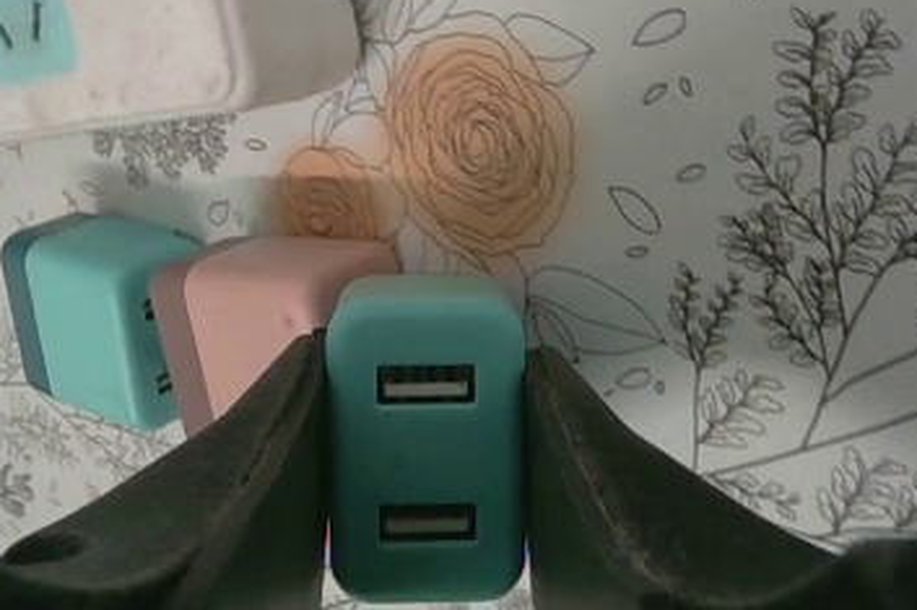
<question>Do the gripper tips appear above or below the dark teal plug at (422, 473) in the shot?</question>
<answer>above</answer>
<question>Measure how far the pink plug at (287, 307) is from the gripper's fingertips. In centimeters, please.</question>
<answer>3.6 cm</answer>
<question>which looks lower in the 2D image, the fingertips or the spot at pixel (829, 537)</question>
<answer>the spot at pixel (829, 537)</answer>
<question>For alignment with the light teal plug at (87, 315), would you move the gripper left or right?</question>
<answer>left</answer>
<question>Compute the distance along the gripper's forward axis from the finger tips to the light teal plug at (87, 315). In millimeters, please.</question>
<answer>46 mm</answer>
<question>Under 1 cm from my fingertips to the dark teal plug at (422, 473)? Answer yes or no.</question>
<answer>no</answer>
